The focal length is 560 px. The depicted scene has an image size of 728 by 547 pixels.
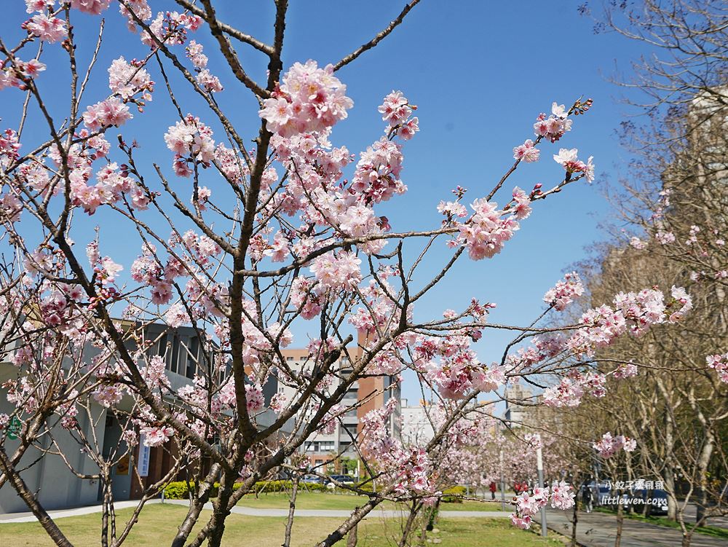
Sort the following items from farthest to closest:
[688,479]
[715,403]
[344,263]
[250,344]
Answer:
1. [715,403]
2. [688,479]
3. [250,344]
4. [344,263]

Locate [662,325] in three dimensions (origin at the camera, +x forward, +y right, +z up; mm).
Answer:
(11578, 6161, -1083)

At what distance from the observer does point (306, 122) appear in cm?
165

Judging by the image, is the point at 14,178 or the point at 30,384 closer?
the point at 14,178

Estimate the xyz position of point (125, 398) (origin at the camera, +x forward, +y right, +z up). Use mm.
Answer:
(14930, -6354, -3337)

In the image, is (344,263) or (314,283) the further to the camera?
(314,283)

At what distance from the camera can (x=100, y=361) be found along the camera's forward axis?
2990 millimetres

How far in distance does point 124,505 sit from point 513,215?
773 inches

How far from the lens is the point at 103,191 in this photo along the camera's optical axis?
2379 mm

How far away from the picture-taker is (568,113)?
2943mm

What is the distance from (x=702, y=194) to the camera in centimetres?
1082

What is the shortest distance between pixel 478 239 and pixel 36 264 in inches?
74.0

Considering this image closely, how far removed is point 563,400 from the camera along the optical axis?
4551 mm

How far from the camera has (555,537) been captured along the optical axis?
1697 cm

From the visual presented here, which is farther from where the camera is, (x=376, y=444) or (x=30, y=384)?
(x=376, y=444)

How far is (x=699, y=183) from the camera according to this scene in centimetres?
958

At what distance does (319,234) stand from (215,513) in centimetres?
154

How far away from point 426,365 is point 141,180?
2032mm

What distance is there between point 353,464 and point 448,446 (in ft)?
156

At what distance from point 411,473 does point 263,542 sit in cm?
1177

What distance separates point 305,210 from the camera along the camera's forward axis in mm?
3395

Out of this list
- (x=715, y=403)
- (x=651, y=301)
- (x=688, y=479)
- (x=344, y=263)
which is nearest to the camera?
(x=344, y=263)

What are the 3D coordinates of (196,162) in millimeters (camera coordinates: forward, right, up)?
(2602, -776, 517)
